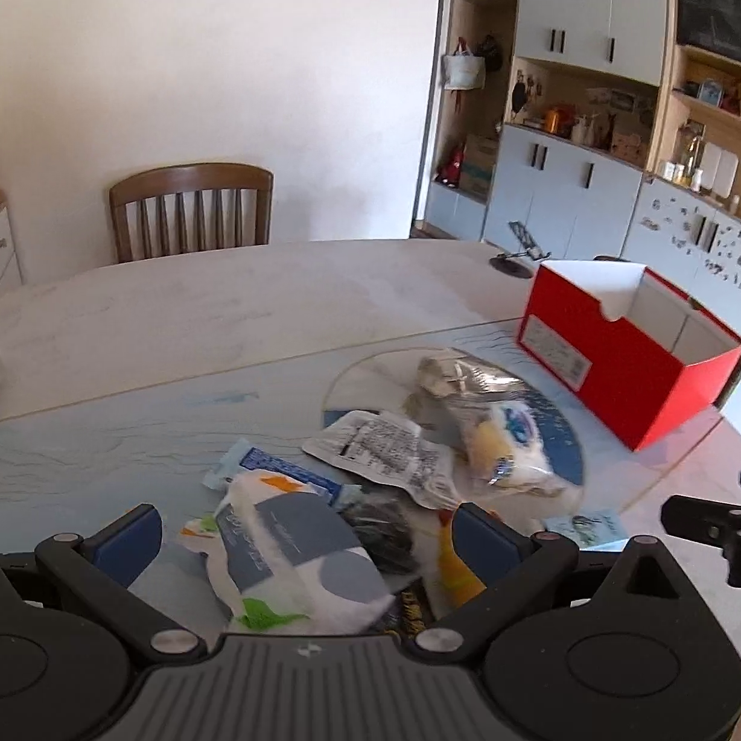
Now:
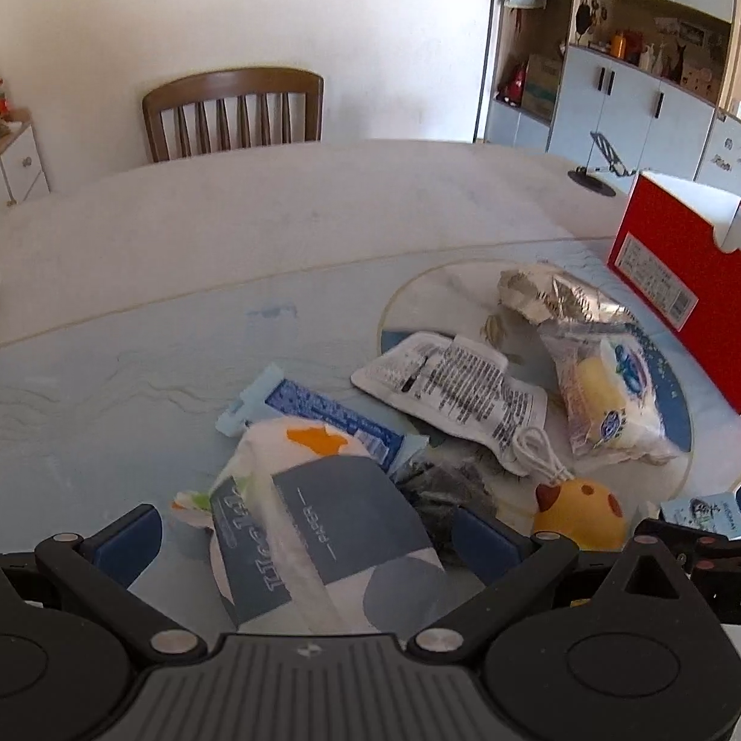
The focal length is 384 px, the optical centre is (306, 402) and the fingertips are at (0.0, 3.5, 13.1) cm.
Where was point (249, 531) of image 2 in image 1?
[243, 536]
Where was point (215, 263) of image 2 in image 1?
[189, 357]
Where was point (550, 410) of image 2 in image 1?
[456, 462]
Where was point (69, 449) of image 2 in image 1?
[81, 500]
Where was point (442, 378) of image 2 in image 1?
[369, 443]
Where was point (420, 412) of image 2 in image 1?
[354, 468]
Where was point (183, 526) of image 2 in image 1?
[183, 550]
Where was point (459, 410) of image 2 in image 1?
[383, 466]
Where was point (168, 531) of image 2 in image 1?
[171, 555]
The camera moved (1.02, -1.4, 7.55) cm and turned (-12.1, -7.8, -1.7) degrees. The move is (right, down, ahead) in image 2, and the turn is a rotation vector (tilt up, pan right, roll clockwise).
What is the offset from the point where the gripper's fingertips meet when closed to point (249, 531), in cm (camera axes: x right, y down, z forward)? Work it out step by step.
Match in image 1: (243, 536)
Lens distortion: small
Without the rotation = (243, 536) rotated by (12.1, 7.8, 1.7) degrees = (295, 448)
Shift in y = 448 - 531 = -83 px
Pixels from centre = 448 - 402 = 46 px
Depth = (focal length · move down - pixels from centre · move ahead) / shift = (384 · (-1.4) - 46 · 7.55) / (-83) = (-537.6 - 347.3) / (-83) = -884.9 / (-83) = 10.7 cm
Right of the camera ≈ -1.7 cm
Down from the camera ≈ 3.8 cm
From the fingertips = (right, down, depth) - fingertips = (-1.7, 3.8, 10.7) - (0.0, 3.5, 13.1) = (-1.7, 0.3, -2.4) cm
If I closed now, would that point be between the fingertips? yes
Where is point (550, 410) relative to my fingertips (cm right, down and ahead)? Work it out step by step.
Match in image 1: (456, 462)
Lens distortion: too large to triangulate
Depth ≈ 20.8 cm
Right of the camera ≈ 15.4 cm
Down from the camera ≈ 0.5 cm
From the fingertips = (right, down, depth) - fingertips = (15.4, 0.5, 20.8) - (0.0, 3.5, 13.1) = (15.4, -3.0, 7.7) cm
If I closed now, would that point be between the fingertips? no
